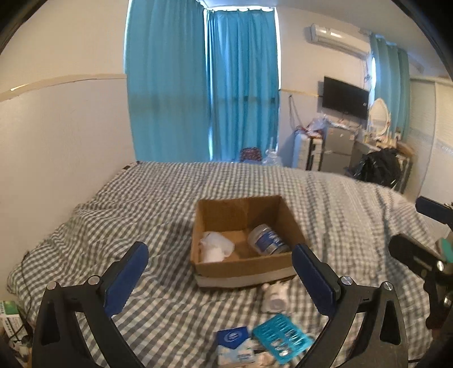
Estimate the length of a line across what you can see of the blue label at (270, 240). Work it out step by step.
Physical size: about 4.8 cm
Edge pixels: (259, 249), (278, 235)
Size in the image = sqrt((278 - 259)^2 + (249 - 235)^2) = 24 px
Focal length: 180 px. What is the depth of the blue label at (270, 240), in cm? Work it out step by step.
Depth = focal length * physical size / size in the image = 180 * 4.8 / 24 = 36.0 cm
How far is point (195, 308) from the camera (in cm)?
26.1
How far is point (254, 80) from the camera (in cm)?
182.5
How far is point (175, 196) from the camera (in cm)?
57.0
